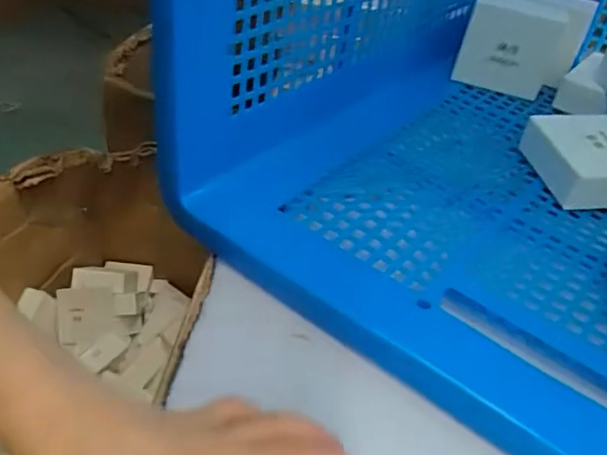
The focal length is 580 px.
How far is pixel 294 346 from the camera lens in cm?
38.7

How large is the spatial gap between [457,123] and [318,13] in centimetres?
20.3

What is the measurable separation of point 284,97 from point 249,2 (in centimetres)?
9.4

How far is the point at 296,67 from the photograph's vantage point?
0.457 meters

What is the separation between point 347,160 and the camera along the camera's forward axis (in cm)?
51.3

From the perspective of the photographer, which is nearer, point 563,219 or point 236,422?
point 236,422

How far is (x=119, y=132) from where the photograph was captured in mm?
1218

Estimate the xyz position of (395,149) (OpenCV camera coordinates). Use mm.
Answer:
(83, -71, 525)

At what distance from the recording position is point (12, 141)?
1.949m

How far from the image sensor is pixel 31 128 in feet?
6.425

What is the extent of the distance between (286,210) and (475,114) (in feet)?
0.856

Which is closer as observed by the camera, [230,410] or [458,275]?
[230,410]

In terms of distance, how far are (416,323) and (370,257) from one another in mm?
63

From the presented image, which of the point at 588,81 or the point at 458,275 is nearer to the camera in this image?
the point at 458,275

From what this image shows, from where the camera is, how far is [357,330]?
14.39 inches

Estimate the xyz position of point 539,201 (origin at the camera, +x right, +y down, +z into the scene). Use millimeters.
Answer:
(200, -22, 490)

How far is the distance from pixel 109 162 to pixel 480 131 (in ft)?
2.060

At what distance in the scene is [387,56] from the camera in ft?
1.837

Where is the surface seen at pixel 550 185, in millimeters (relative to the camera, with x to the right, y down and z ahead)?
(214, -36, 501)

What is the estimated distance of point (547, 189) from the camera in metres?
0.501

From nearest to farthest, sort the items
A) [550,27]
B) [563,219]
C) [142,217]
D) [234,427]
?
[234,427], [563,219], [550,27], [142,217]

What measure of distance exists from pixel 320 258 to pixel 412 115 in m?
0.239

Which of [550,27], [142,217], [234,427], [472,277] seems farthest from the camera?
[142,217]
